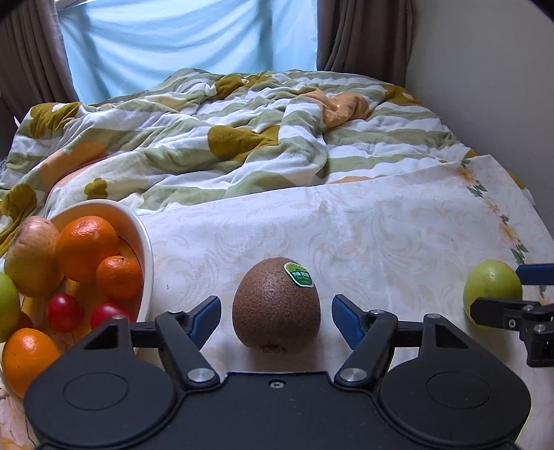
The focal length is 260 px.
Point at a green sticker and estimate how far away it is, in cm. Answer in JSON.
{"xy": [299, 275], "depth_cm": 14.0}
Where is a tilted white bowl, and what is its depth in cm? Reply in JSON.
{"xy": [145, 249], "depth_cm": 16.0}
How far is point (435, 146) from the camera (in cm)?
60.3
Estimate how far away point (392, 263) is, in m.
0.189
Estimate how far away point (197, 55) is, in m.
0.985
